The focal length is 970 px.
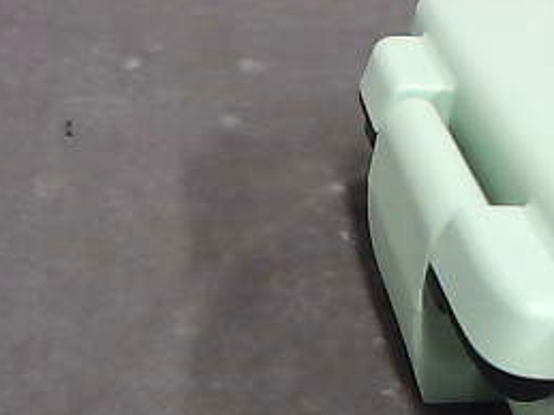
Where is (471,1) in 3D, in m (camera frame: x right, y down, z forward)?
(0.076, -0.080, 0.380)

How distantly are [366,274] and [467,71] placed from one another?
0.089 m

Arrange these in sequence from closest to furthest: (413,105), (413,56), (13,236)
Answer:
(413,105) → (413,56) → (13,236)

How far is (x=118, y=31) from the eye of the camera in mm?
571

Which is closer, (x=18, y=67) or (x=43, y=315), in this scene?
(x=43, y=315)

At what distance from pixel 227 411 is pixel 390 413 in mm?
51

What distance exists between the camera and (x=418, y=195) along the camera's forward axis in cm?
29.0

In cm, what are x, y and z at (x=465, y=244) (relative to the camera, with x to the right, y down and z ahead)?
(4.9, 1.0, 25.1)

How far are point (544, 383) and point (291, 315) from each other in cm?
13.2

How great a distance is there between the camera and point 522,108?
297 millimetres

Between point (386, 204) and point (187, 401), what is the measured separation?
0.093 m

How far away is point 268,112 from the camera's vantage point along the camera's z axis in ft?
1.604

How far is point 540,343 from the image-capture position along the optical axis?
224 mm

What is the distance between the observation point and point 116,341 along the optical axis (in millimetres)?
326

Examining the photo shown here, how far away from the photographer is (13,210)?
39.3 cm

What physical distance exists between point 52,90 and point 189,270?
0.171 meters

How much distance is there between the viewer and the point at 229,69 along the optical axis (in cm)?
53.1

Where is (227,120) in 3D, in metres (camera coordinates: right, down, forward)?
(-0.024, -0.042, 0.478)

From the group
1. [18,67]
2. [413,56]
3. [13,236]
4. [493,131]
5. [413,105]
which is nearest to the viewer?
[493,131]

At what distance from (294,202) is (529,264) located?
186mm

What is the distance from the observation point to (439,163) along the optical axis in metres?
0.294

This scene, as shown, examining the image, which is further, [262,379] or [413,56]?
[413,56]

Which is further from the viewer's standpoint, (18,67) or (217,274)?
(18,67)
